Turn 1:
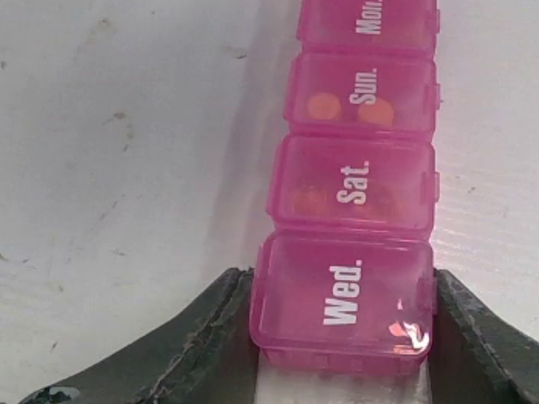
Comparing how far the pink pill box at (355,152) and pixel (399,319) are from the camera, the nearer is pixel (399,319).
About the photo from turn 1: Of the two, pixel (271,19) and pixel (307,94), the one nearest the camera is pixel (307,94).
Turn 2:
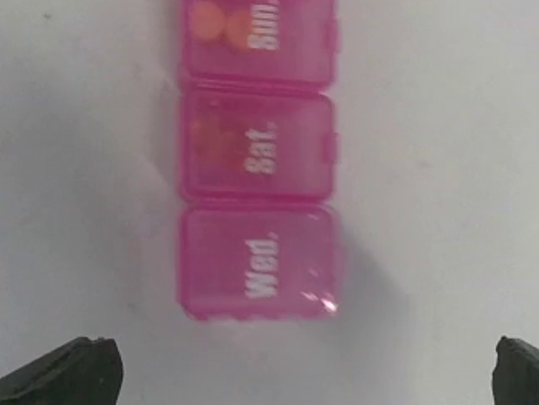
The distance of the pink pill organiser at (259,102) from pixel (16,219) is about 68 millimeters.
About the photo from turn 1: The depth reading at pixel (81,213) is 177 millimeters.
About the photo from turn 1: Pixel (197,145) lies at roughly 184 millimeters from the camera.
